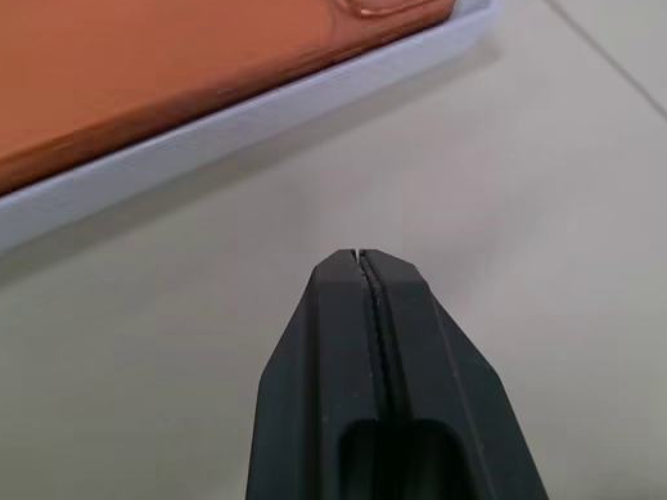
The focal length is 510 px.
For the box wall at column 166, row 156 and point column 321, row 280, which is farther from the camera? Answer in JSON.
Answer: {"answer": "box wall at column 166, row 156"}
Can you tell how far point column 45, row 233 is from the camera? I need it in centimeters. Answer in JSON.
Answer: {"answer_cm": 12.8}
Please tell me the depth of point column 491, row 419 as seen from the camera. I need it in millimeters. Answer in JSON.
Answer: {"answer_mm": 62}
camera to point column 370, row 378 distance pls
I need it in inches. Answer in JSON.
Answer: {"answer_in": 2.5}
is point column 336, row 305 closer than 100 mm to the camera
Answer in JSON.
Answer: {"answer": true}
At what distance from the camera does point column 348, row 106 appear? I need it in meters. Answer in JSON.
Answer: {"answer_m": 0.163}
